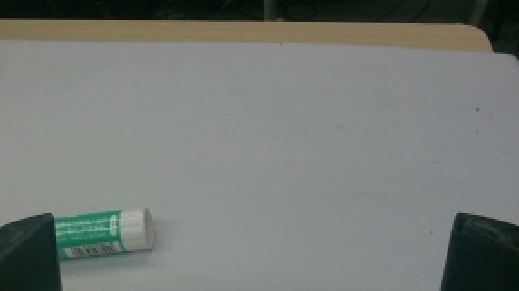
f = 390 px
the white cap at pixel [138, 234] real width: 18 millimetres
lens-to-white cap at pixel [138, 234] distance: 223 millimetres
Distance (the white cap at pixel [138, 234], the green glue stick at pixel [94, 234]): 25 millimetres
